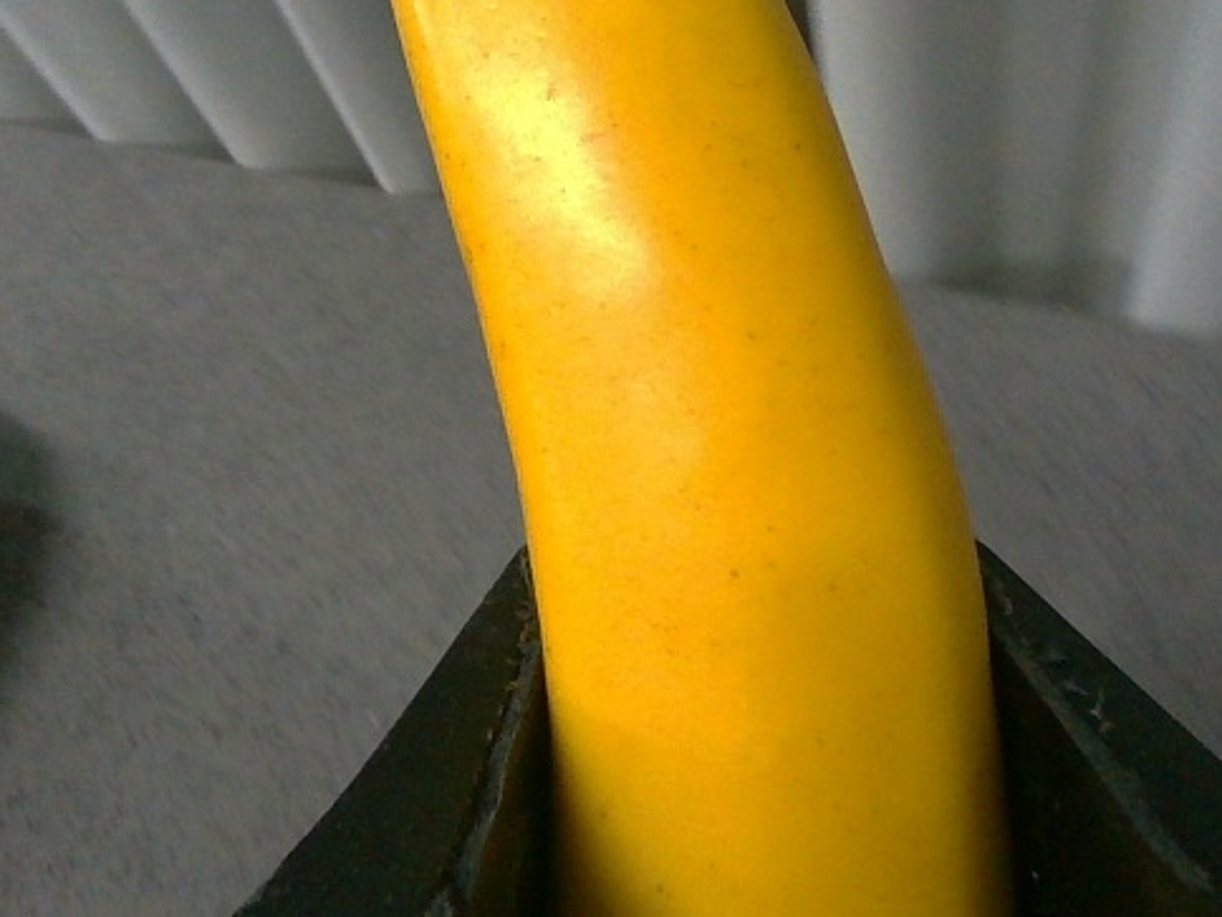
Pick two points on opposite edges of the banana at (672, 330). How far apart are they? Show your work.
Real size ≈ 3.2 cm
Edges: (490, 365), (892, 289)
Apparent size = sqrt((892 - 490)^2 + (365 - 289)^2) = 409 px
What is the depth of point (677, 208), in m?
0.074
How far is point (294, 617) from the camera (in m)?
0.377
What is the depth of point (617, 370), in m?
0.073
